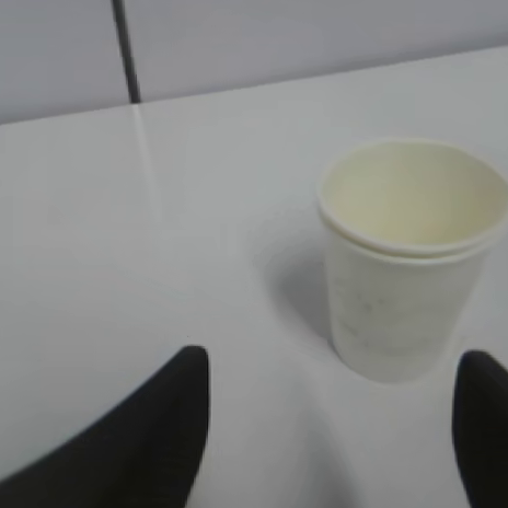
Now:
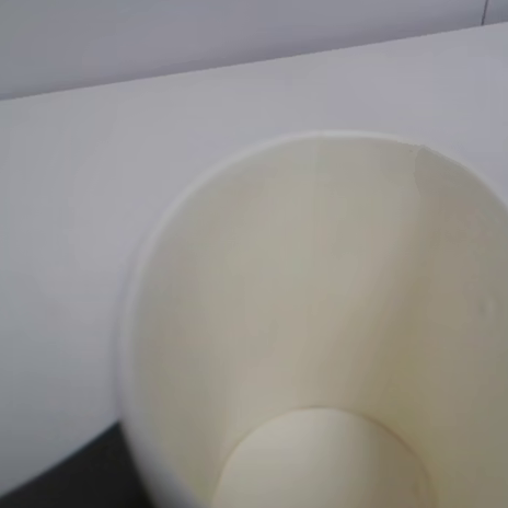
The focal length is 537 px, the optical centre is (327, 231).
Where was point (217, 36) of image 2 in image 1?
[307, 55]
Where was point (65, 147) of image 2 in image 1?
[213, 135]
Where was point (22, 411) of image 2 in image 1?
[225, 278]
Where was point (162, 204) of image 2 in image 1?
[281, 174]
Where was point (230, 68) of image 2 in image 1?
[315, 78]
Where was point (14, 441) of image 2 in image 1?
[225, 291]
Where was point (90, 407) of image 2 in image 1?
[260, 278]
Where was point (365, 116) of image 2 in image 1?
[415, 117]
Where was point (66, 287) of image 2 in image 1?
[233, 219]
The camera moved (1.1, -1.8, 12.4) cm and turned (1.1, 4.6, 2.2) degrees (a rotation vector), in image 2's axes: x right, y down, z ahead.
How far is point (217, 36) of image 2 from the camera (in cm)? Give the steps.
In image 1: (307, 55)
Lens distortion: small
With the camera's turn undone = (307, 55) rotated by (-1.1, -4.6, -2.2) degrees = (257, 67)
Parallax in x = 257 - 217 = 40 px
Pixels from centre = 257 - 327 = -70 px
Depth = (focal length * move right - pixels from centre * move ahead) / parallax = (537 * 1.1 - (-70) * 12.4) / 40 = (590.7 - (-868)) / 40 = 1458.7 / 40 = 36.5 cm
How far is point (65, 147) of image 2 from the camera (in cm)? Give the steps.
In image 1: (213, 135)
Lens distortion: small
With the camera's turn undone = (213, 135) rotated by (-1.1, -4.6, -2.2) degrees = (164, 149)
Parallax in x = 164 - 65 = 99 px
Pixels from centre = 164 - 327 = -163 px
Depth = (focal length * move right - pixels from centre * move ahead) / parallax = (537 * 1.1 - (-163) * 12.4) / 99 = (590.7 - (-2021.2)) / 99 = 2611.9 / 99 = 26.4 cm
